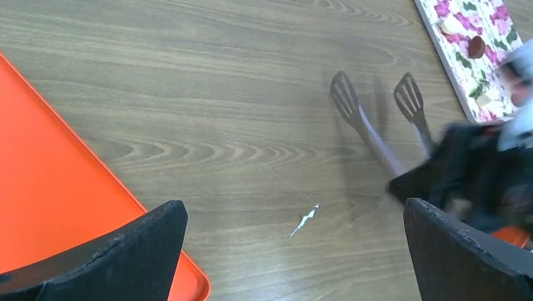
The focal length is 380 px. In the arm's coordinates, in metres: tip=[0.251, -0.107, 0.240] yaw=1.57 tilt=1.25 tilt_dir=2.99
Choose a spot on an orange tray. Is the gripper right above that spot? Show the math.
Orange tray: at (52, 197)
Where the gripper would land: (192, 260)
Error right in the image ≈ -0.118 m
Error up in the image ≈ 0.046 m
Image right, in the arm's axes = (cos(yaw), sin(yaw)) = (cos(1.57), sin(1.57)) = (0.001, 1.000)
Image up, in the arm's axes = (-sin(yaw), cos(yaw)) = (-1.000, 0.001)
Move = error right * image right + error up * image up = -0.118 * (0.001, 1.000) + 0.046 * (-1.000, 0.001) = (-0.046, -0.118) m
New position = tip + move = (0.251, -0.107) + (-0.046, -0.118) = (0.205, -0.225) m
Length of the move = sqrt((-0.046)^2 + (-0.118)^2) = 0.127 m
Lined up (within 0.02 m)? 0.127 >= 0.02, so no
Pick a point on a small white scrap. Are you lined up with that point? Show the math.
Small white scrap: at (310, 215)
Where the gripper would land: (192, 260)
Error right in the image ≈ 0.123 m
Error up in the image ≈ 0.053 m
Image right, in the arm's axes = (cos(yaw), sin(yaw)) = (cos(1.57), sin(1.57)) = (0.001, 1.000)
Image up, in the arm's axes = (-sin(yaw), cos(yaw)) = (-1.000, 0.001)
Move = error right * image right + error up * image up = 0.123 * (0.001, 1.000) + 0.053 * (-1.000, 0.001) = (-0.053, 0.123) m
New position = tip + move = (0.251, -0.107) + (-0.053, 0.123) = (0.198, 0.016) m
Length of the move = sqrt((-0.053)^2 + 0.123^2) = 0.134 m
Lined up (within 0.02 m)? 0.134 >= 0.02, so no
